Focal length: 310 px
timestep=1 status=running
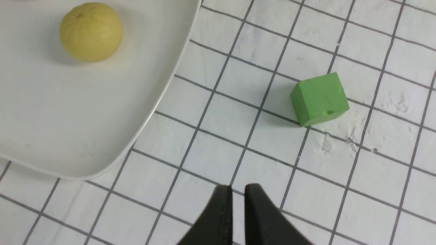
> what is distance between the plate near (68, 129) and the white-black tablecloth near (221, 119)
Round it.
14 cm.
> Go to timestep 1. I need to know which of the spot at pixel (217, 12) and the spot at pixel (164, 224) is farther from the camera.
The spot at pixel (217, 12).
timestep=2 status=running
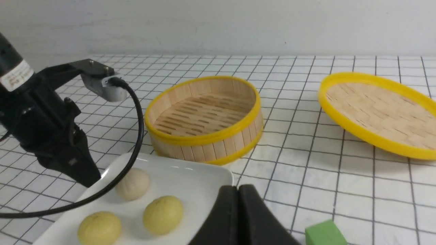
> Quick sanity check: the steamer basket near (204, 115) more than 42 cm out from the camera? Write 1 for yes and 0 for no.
1
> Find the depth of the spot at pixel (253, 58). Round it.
89 cm.
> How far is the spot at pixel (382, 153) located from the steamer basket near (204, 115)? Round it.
32 cm.
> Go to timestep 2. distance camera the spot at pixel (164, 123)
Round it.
57 cm.
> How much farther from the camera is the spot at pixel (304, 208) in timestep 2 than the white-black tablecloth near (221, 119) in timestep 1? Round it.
14 cm.
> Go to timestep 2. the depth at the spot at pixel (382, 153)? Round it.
50 cm.
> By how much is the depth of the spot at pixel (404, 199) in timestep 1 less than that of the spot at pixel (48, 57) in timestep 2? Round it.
92 cm.
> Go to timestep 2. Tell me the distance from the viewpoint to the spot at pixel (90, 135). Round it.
70 cm.
